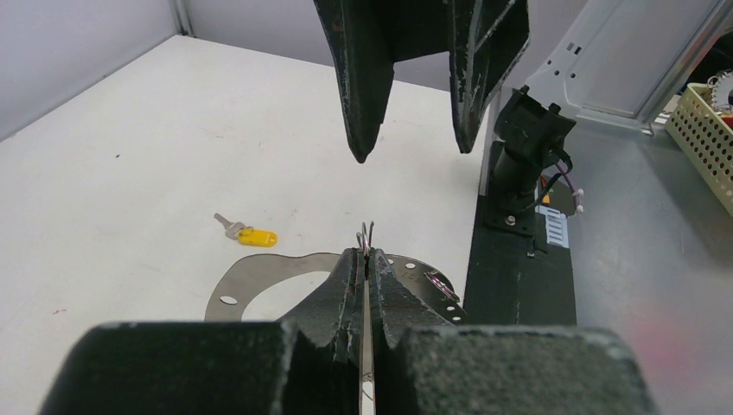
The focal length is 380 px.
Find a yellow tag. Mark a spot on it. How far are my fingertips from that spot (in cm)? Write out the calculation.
Where the fingertips would meet: pixel (366, 258), depth ≈ 14.9 cm
Yellow tag: pixel (258, 238), depth ≈ 46.5 cm
Ahead = object depth − fingertip depth = 46.5 − 14.9 = 31.6 cm
Right of the fingertips ≈ -13.8 cm
Down from the fingertips ≈ 1.4 cm
Total distance = √(ahead² + right² + down²) = √(31.6² + (-13.8)² + 1.4²) = 34.5 cm
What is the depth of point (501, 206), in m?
0.536
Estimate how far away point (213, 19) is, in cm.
85.2
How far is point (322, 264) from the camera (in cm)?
45.1
